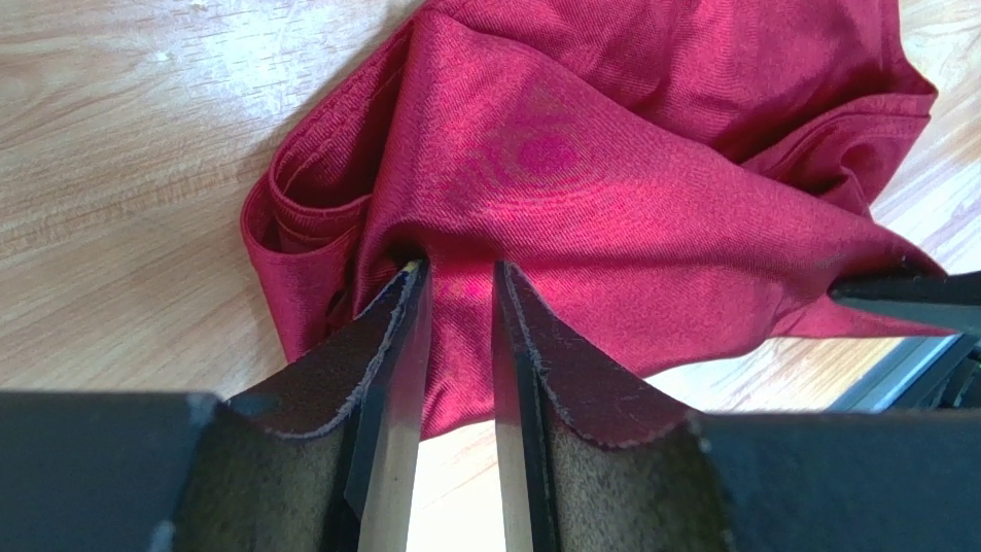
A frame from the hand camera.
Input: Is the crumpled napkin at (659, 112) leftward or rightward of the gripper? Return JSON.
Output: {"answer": "right"}
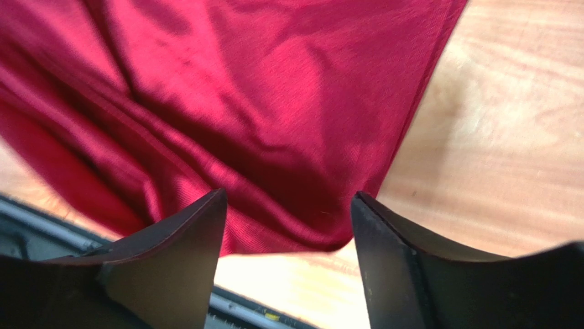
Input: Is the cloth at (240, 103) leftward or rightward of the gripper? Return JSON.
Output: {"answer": "left"}
